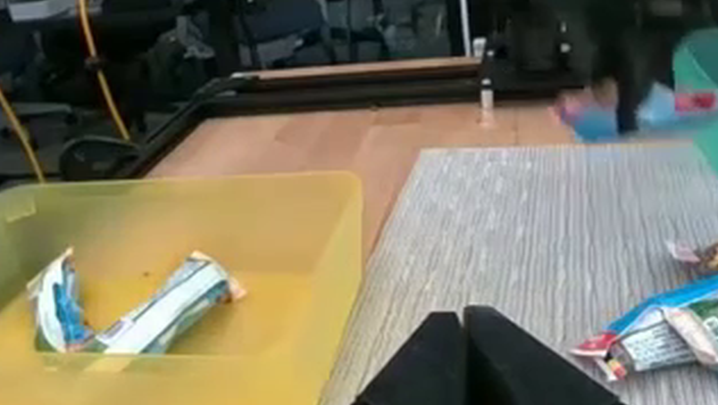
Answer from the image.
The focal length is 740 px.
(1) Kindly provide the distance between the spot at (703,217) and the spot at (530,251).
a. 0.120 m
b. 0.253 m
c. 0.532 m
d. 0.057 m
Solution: a. 0.120 m
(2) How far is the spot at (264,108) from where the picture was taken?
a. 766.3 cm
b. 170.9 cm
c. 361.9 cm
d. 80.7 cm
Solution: d. 80.7 cm
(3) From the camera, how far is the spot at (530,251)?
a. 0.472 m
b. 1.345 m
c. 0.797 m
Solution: a. 0.472 m
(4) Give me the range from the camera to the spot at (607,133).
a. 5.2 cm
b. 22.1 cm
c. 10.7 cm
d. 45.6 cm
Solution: d. 45.6 cm
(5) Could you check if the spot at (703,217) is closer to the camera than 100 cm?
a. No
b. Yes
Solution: b. Yes
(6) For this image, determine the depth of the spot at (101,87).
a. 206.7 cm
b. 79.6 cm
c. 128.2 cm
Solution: a. 206.7 cm
